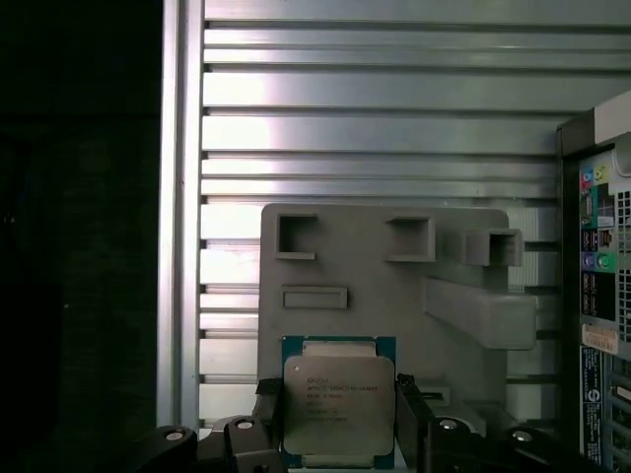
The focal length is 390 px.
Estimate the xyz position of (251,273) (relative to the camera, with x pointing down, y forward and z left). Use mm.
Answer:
(29, 348, 55)

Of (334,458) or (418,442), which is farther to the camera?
(334,458)

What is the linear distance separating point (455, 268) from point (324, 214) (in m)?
0.124

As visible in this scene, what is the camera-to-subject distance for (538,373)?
34.7cm

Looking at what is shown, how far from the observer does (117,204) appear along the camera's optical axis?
117.4 centimetres

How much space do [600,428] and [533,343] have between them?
20.8 cm

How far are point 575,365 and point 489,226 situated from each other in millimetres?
138

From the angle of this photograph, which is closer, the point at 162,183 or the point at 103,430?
the point at 162,183

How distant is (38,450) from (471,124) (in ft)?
4.781

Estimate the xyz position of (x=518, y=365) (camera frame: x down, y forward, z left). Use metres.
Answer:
(0.111, 0.347, -0.183)

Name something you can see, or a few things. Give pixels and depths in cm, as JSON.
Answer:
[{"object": "grey block", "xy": [394, 286], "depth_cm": 34.2}, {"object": "cpu", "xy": [337, 408], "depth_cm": 14.9}]

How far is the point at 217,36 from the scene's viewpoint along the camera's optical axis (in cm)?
35.3

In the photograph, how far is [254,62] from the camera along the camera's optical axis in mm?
353

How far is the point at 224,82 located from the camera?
1.153 feet

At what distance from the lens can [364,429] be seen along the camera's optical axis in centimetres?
14.9

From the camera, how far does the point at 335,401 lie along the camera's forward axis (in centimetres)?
14.9

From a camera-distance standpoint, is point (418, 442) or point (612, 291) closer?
point (418, 442)

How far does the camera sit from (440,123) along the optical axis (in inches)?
13.84
